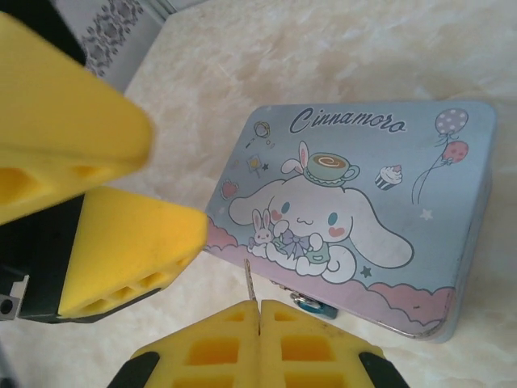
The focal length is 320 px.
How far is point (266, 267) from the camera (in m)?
0.198
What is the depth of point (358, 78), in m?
0.322
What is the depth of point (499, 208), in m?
0.207
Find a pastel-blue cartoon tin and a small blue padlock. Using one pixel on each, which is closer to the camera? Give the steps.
Pastel-blue cartoon tin: pixel (380, 162), depth ≈ 18.5 cm
Small blue padlock: pixel (311, 305), depth ≈ 21.2 cm
Compare the depths: 18.5 < 21.2
Answer: pastel-blue cartoon tin
